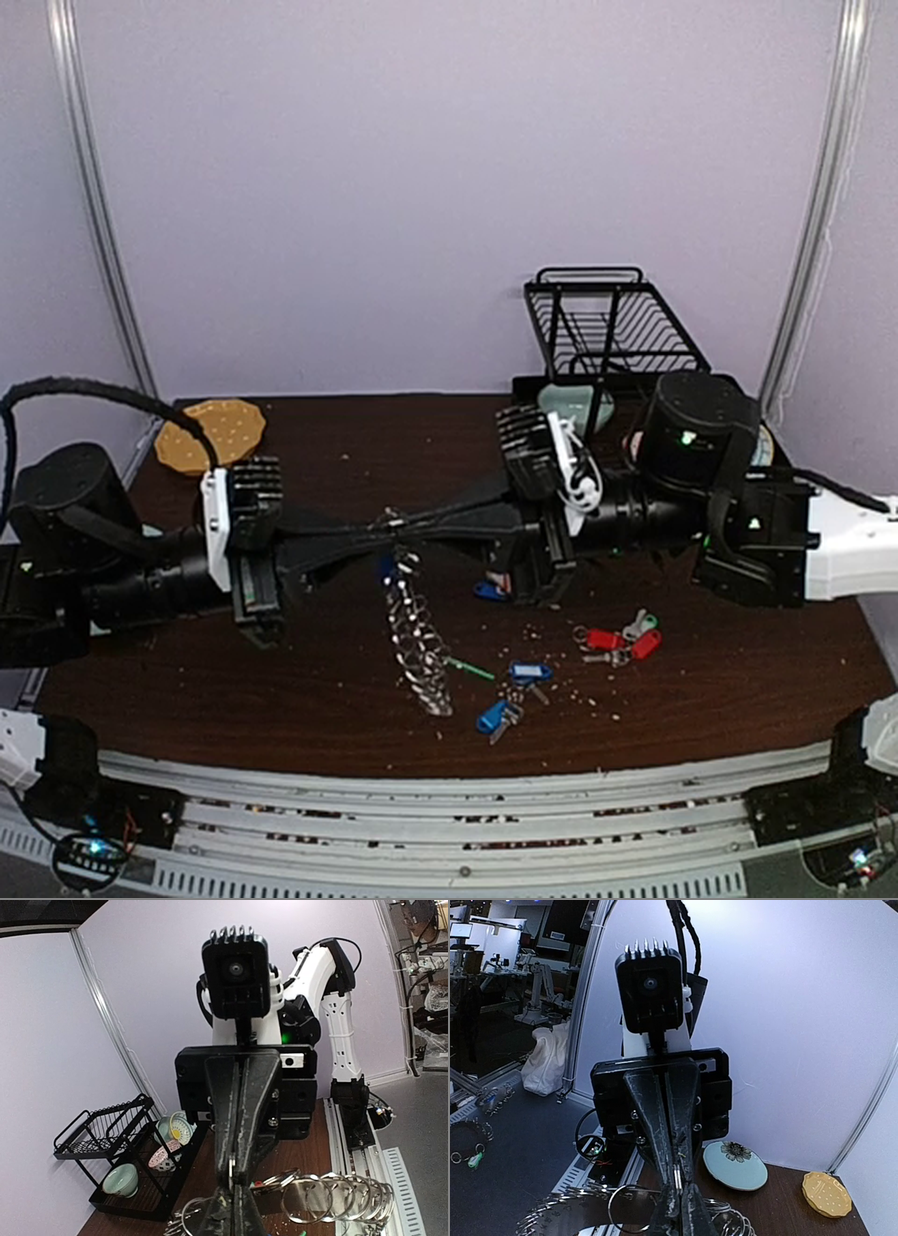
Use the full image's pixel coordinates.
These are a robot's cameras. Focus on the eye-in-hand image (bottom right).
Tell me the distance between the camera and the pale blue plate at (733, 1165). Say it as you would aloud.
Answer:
Sixty-two centimetres
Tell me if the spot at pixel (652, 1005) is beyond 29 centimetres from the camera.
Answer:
No
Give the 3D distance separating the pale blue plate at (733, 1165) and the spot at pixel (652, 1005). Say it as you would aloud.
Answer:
Sixty-one centimetres
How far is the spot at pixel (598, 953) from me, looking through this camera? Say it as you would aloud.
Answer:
Fifty-nine centimetres
